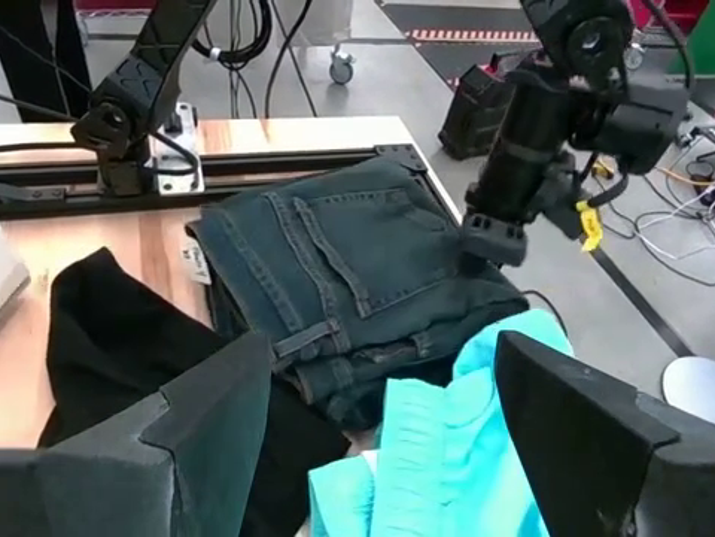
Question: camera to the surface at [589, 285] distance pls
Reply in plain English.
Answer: Looking through the camera, the surface at [589, 285] is about 175.0 centimetres away.

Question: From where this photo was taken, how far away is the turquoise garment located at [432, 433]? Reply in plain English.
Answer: In camera coordinates, the turquoise garment located at [432, 433] has a depth of 35.9 centimetres.

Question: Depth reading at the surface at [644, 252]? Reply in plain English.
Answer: The distance from the camera to the surface at [644, 252] is 192.9 centimetres.

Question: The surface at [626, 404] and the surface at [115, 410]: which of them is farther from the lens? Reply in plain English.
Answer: Looking at the surface at [626, 404] and the surface at [115, 410], the one further back is the surface at [115, 410].

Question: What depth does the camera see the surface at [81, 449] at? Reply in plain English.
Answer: The estimated depth of the surface at [81, 449] from the camera is 5.7 centimetres.

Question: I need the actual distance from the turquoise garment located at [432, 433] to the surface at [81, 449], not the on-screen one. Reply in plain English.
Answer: Straight-line distance, the turquoise garment located at [432, 433] to the surface at [81, 449]: 33.1 centimetres.

